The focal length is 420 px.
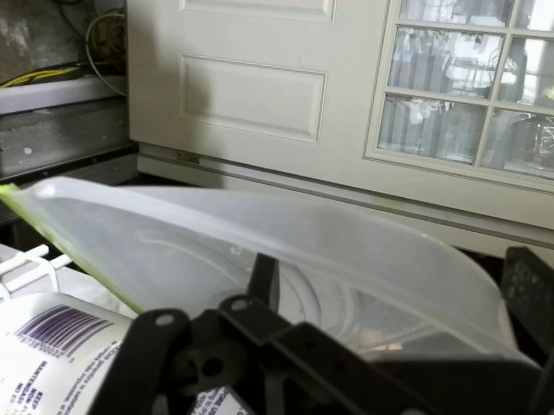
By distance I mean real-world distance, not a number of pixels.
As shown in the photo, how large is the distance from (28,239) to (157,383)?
1.637 meters

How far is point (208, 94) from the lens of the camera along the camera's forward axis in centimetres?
153.5

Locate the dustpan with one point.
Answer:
(381, 253)

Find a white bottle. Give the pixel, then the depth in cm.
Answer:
(29, 346), 18.7 cm

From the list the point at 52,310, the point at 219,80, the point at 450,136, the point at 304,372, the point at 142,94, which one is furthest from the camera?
the point at 142,94

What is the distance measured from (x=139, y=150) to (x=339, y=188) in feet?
2.898

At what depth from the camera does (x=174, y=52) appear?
155.2cm

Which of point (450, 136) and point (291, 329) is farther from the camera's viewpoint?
point (450, 136)

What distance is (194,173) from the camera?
1.717 meters

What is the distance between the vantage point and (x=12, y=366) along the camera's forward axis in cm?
18.2

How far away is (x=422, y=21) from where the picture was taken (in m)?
1.158

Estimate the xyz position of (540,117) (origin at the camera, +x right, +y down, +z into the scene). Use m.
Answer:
(0.732, -0.252, 1.120)

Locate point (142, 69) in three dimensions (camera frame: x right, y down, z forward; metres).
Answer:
(-0.496, -0.515, 1.631)

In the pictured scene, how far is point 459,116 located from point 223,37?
0.811 m

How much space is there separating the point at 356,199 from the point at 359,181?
0.264 ft

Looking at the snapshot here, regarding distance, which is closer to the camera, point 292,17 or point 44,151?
point 292,17

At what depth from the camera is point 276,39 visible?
1345mm

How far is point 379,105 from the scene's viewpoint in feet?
4.168

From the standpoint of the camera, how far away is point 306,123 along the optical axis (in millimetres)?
1386
